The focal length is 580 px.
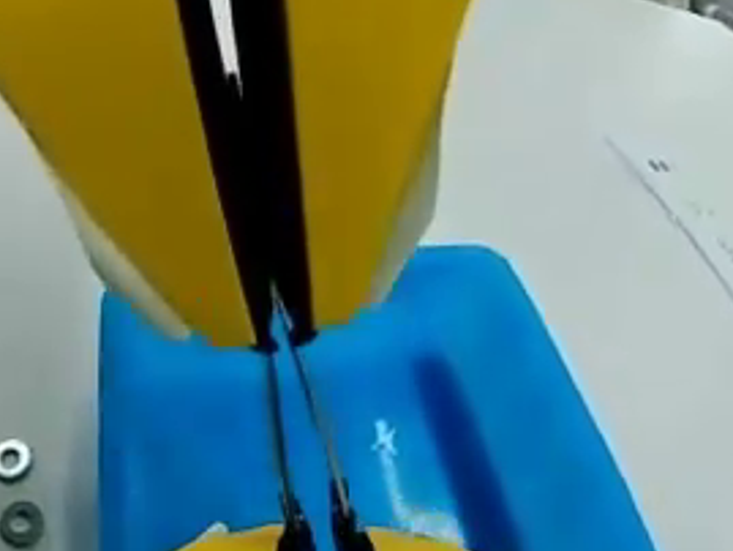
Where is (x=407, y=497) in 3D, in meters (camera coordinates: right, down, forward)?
(0.013, 0.069, 0.171)

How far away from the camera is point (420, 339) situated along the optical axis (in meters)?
0.202

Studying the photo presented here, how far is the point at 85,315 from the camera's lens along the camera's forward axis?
20.3 cm

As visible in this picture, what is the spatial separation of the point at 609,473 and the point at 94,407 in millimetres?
159

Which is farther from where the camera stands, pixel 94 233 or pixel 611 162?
pixel 611 162

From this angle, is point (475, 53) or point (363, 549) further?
point (475, 53)

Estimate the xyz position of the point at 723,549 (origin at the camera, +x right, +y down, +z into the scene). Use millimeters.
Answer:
(134, 101, 166)

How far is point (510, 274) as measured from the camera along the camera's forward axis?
0.173 metres

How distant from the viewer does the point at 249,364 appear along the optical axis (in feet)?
0.614

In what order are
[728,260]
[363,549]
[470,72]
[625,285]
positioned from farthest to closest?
[470,72]
[728,260]
[625,285]
[363,549]

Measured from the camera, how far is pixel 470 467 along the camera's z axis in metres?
0.179

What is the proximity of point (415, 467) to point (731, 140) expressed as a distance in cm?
42.5

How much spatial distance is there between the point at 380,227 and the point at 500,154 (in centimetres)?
29.7

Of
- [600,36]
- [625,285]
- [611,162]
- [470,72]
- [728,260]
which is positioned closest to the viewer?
[625,285]

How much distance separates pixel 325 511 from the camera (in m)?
0.164

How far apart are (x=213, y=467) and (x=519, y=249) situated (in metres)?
0.173

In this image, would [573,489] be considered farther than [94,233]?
Yes

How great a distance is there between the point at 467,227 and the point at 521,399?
0.412 feet

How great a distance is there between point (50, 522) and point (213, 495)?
0.053 m

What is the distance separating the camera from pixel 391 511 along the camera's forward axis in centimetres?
16.6

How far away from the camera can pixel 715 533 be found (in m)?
0.171

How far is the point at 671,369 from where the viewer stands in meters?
0.227

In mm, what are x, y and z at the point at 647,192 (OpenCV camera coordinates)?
(176, -51, 329)
